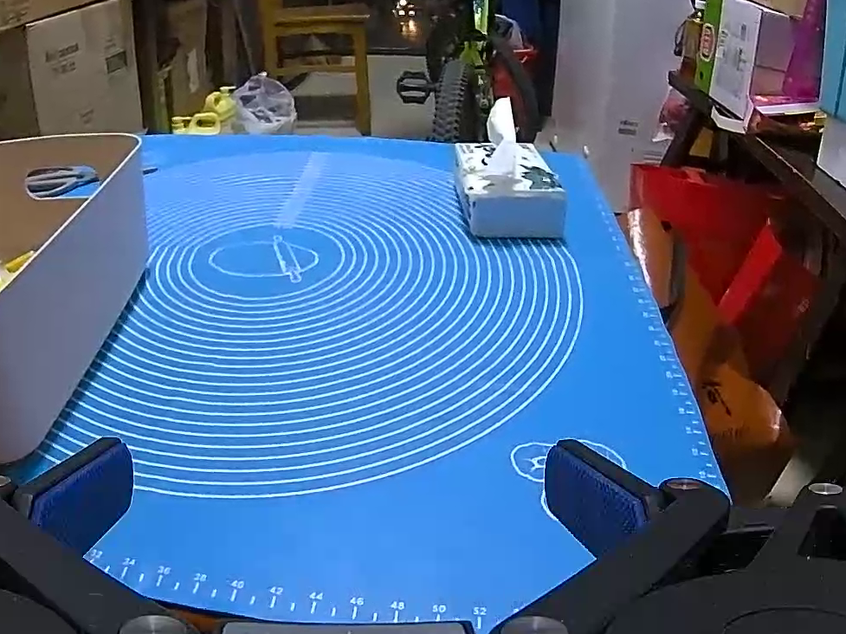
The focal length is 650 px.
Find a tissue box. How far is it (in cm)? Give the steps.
Position in the image: (527, 206)
Edges: (458, 190), (564, 190)
Span in pixels = 564 − 458 = 106 px
Actual span ≈ 9.9 cm
Depth = focal length × actual span ÷ span in pixels = 650 × 9.9 ÷ 106 = 60.7 cm
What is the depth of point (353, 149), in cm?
80.9
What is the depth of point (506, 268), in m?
0.550
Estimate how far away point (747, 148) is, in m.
0.929
